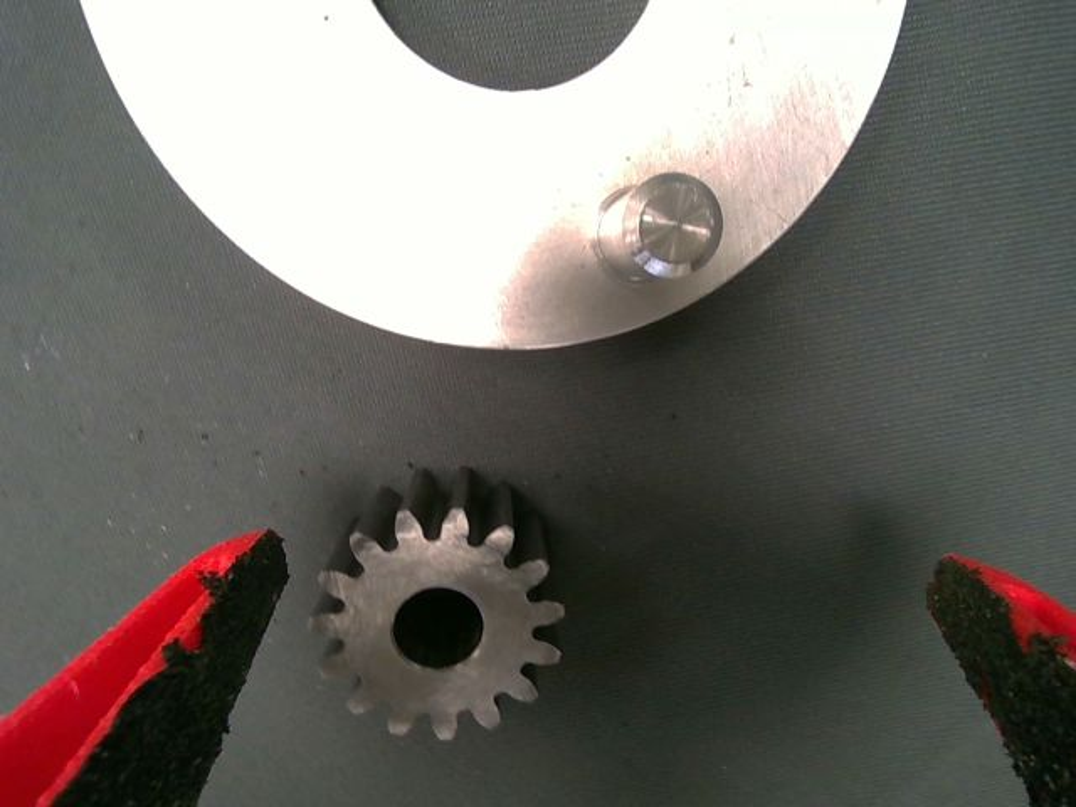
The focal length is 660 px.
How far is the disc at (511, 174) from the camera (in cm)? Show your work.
Real span: about 11.4 cm
Endpoints: (170, 174), (833, 174)
Span in the image = 833 - 170 = 663 px
Distance = focal length * real span / span in the image = 660 * 11.4 / 663 = 11.3 cm
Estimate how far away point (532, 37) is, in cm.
11.2
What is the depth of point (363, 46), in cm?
10.5
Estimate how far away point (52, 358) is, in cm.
11.7
